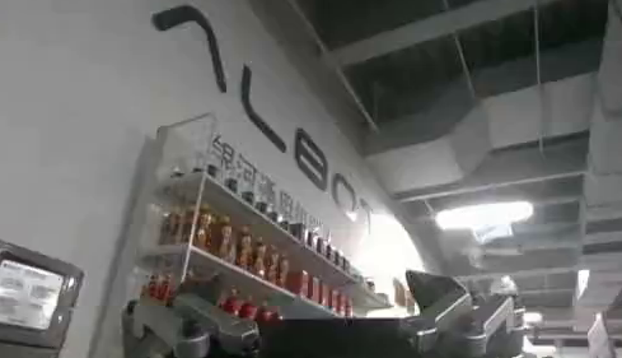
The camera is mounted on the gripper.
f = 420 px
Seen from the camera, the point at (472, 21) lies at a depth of 3.73 meters.
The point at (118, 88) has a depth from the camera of 1.94 meters.
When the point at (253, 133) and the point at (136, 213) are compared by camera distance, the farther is the point at (253, 133).
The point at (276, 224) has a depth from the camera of 2.25 meters.
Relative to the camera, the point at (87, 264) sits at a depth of 1.67 meters.
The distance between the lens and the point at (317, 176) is 3.82 meters.
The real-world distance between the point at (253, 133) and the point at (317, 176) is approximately 1.02 meters.
